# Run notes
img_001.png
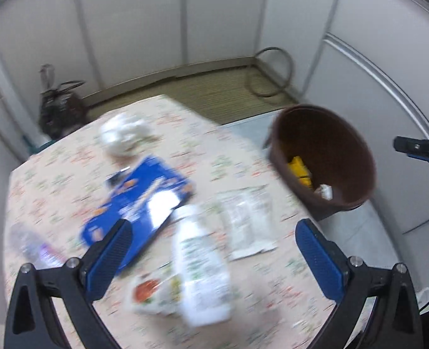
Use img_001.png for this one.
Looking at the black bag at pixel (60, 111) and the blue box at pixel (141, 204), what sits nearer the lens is the blue box.
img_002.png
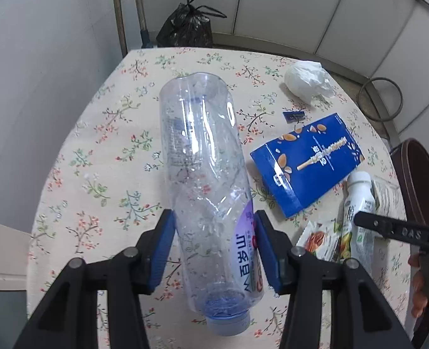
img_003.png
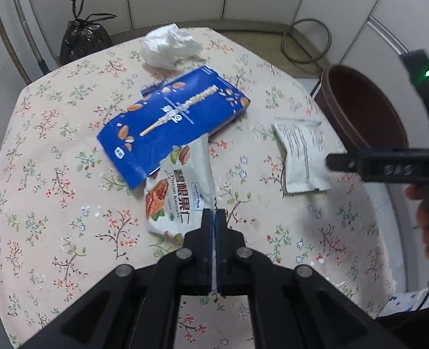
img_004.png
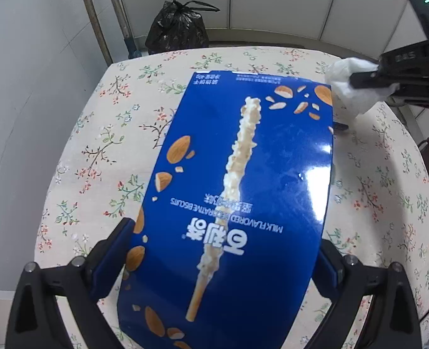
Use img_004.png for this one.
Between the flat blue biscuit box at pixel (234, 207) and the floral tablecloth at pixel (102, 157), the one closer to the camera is the flat blue biscuit box.
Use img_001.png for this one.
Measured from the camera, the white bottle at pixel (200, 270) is 8.5 inches away.
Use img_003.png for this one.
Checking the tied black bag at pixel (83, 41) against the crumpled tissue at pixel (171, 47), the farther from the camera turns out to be the tied black bag.
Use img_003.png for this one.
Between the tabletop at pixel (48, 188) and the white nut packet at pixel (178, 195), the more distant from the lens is the tabletop.
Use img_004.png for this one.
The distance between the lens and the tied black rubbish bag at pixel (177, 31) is 17.4 inches.
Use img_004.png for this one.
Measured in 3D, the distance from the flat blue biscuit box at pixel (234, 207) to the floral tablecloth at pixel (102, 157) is 6.7 inches.
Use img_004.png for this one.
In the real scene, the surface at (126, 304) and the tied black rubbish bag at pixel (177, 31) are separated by 23.9 inches, point to point.
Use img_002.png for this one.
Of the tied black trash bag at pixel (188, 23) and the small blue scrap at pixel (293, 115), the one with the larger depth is the tied black trash bag.
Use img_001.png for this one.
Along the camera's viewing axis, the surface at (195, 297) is 7.6 inches out.
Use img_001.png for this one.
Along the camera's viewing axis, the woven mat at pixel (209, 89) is 32.7 inches out.
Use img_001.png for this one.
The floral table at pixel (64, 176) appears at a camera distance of 11.4 inches.
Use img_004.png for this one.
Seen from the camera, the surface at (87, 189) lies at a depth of 7.0 inches.
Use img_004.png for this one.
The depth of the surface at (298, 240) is 2.9 inches.
